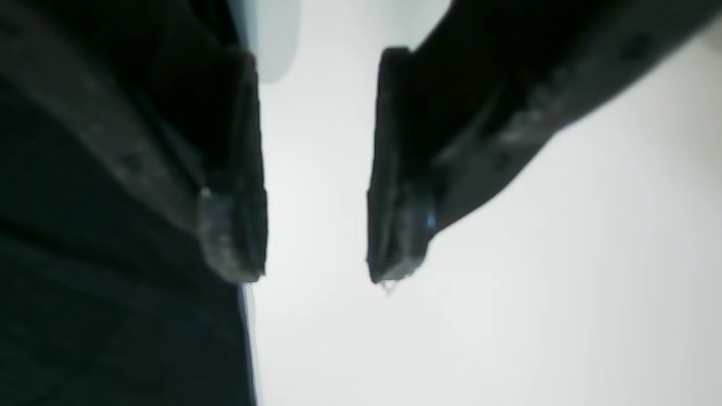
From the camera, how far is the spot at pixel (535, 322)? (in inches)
7.5 in
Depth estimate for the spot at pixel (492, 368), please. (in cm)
20.1 cm
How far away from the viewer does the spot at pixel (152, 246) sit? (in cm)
24.9 cm
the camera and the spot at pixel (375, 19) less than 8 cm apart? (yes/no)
no
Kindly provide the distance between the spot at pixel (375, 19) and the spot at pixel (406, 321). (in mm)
114 mm
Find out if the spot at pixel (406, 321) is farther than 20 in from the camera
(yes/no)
no
